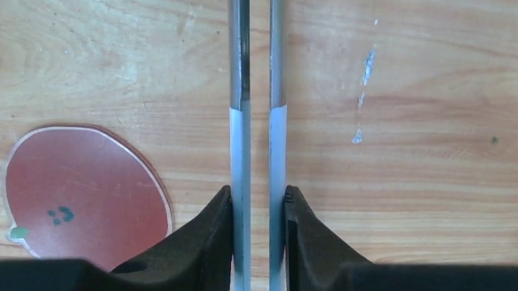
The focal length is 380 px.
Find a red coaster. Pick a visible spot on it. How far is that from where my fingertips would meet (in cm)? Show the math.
Where the fingertips would meet: pixel (261, 196), depth ~ 14.9 cm
Red coaster: pixel (88, 209), depth ~ 18.8 cm
Forward = object depth - fingertip depth = 18.8 - 14.9 = 3.9 cm
Right of the fingertips ~ -8.8 cm
Down from the fingertips ~ 1.2 cm
Total distance = sqrt(forward**2 + right**2 + down**2) = sqrt(3.9**2 + (-8.8)**2 + 1.2**2) = 9.7 cm
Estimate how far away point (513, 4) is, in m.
0.15
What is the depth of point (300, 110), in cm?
17.0
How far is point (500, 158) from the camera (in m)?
0.18
